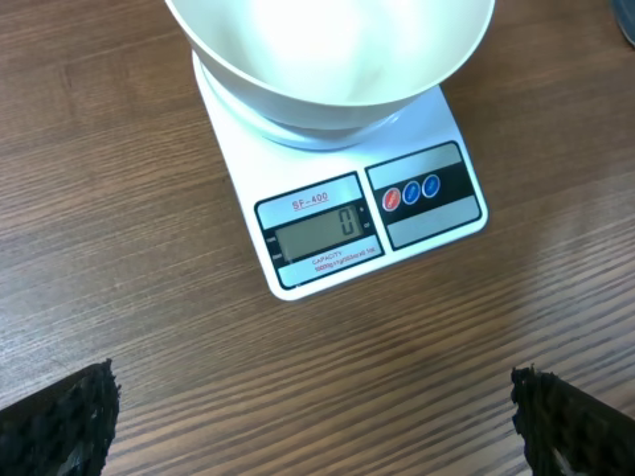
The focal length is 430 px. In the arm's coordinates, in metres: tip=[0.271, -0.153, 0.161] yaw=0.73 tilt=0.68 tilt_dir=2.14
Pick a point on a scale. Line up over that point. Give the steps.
Scale: pixel (431, 198)
Where the gripper would land: (286, 354)
Gap right in the image ≈ 0.089 m
Gap up in the image ≈ 0.098 m
Image right, in the arm's axes = (cos(yaw), sin(yaw)) = (cos(0.73), sin(0.73)) = (0.745, 0.667)
Image up, in the arm's axes = (-sin(yaw), cos(yaw)) = (-0.667, 0.745)
Move = gap right × image right + gap up × image up = 0.089 × (0.745, 0.667) + 0.098 × (-0.667, 0.745) = (0.001, 0.132) m
New position = tip + move = (0.271, -0.153) + (0.001, 0.132) = (0.272, -0.021) m
Distance to move = √(0.001² + 0.132²) = 0.132 m
Already lined up (within 0.02 m)? 0.132 ≥ 0.02, so no
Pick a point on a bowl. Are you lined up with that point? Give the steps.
Bowl: pixel (332, 54)
Where the gripper would land: (286, 354)
Gap right in the image ≈ 0.020 m
Gap up in the image ≈ 0.180 m
Image right, in the arm's axes = (cos(yaw), sin(yaw)) = (cos(0.73), sin(0.73)) = (0.745, 0.667)
Image up, in the arm's axes = (-sin(yaw), cos(yaw)) = (-0.667, 0.745)
Move = gap right × image right + gap up × image up = 0.020 × (0.745, 0.667) + 0.180 × (-0.667, 0.745) = (-0.105, 0.147) m
New position = tip + move = (0.271, -0.153) + (-0.105, 0.147) = (0.166, -0.006) m
Distance to move = √((-0.105)² + 0.147²) = 0.181 m
Lined up (within 0.02 m)? 0.181 ≥ 0.02, so no
